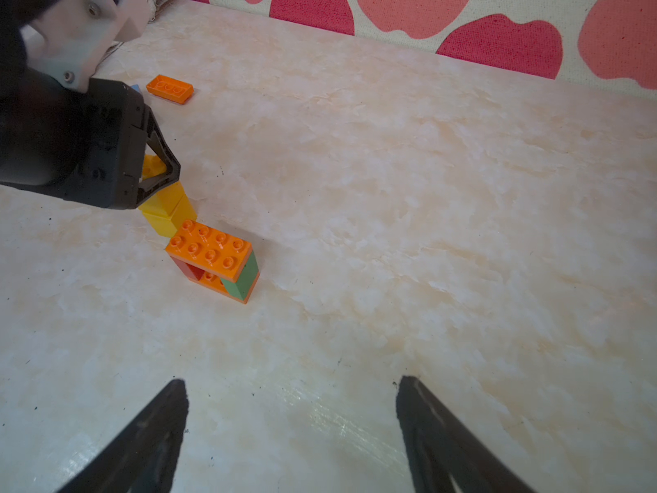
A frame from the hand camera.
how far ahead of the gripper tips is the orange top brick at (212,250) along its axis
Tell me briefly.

The approach depth from the fingertips to the orange top brick at (212,250) is about 5in.

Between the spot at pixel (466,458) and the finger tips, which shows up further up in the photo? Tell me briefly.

In the photo, the finger tips appear further up.

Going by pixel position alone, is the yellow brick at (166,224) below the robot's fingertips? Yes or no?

No.

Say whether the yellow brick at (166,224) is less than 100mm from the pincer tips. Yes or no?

no

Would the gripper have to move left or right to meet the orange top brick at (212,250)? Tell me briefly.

Compared with the jaws, the orange top brick at (212,250) is off to the left.

